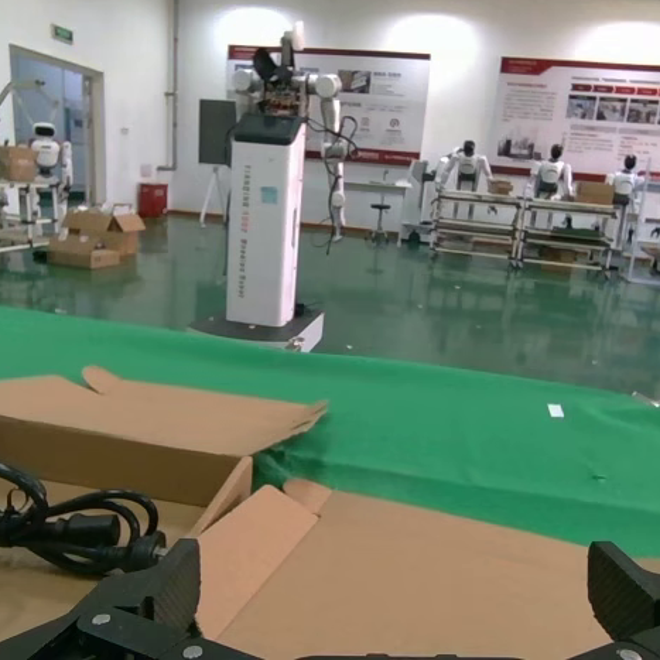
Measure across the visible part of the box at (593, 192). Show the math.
Real size ~ 36.0 cm
Endpoints: (577, 191), (612, 195)
Size in pixels = sqrt((612 - 577)**2 + (195 - 191)**2) = 35 px
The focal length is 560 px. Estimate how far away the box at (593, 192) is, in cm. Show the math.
Distance = focal length * real size / size in pixels = 560 * 36.0 / 35 = 576.0 cm
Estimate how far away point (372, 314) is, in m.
4.03
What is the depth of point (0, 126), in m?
5.15
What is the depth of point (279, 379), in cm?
74.7
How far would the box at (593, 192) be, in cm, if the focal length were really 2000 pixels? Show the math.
Distance = focal length * real size / size in pixels = 2000 * 36.0 / 35 = 2057.1 cm
